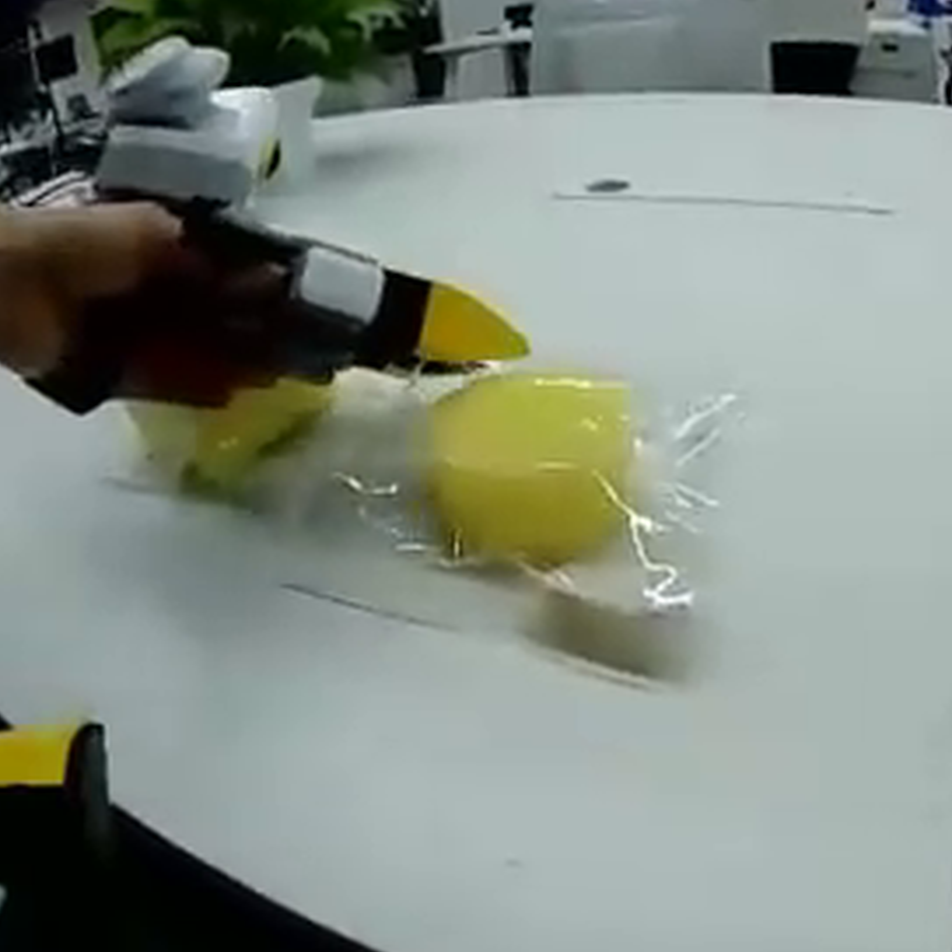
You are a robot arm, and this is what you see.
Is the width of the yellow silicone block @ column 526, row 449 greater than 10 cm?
no
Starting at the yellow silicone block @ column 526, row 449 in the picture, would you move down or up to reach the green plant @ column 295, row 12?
up
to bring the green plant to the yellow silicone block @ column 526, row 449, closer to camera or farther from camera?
closer
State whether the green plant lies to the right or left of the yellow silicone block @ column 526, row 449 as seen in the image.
left
